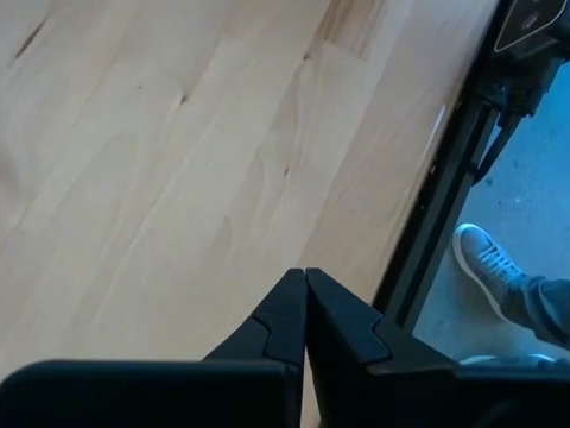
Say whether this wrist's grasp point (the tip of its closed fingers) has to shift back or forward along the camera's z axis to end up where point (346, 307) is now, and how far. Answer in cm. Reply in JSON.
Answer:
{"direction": "back", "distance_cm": 3.0}

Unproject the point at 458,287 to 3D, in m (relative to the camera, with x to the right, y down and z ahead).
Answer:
(0.489, 0.206, 1.102)

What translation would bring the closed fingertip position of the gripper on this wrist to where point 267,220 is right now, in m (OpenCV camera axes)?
(-0.014, -0.017, 0.105)

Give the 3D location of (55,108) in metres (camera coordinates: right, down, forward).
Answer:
(-0.123, -0.056, 0.199)

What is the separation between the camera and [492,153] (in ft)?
0.745

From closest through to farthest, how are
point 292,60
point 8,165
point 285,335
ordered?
point 285,335
point 8,165
point 292,60

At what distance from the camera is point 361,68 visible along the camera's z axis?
9.20 inches

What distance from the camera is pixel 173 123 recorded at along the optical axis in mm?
210

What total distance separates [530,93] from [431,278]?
112mm

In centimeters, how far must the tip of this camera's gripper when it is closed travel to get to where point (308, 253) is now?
10.9

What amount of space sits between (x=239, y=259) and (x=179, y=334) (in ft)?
0.166

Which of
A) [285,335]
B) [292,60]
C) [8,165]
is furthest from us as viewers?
[292,60]

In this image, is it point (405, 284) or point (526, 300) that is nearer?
point (405, 284)

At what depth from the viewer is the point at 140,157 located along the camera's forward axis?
0.205 meters

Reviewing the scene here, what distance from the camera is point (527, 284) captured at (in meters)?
0.992

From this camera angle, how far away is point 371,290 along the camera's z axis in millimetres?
224

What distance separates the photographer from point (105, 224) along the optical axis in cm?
19.9

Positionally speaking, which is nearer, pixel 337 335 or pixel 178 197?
pixel 337 335

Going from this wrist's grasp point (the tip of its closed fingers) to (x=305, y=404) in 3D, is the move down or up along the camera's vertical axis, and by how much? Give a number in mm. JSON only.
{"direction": "down", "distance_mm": 85}

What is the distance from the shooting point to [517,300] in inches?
39.26

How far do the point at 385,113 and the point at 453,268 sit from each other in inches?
38.75

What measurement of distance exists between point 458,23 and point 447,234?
0.445 ft

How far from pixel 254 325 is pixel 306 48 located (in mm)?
198

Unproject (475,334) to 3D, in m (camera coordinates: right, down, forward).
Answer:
(0.532, 0.338, 1.094)

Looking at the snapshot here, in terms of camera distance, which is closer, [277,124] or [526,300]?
[277,124]

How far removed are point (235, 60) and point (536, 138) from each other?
50.34 inches

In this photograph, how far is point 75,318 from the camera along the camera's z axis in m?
0.192
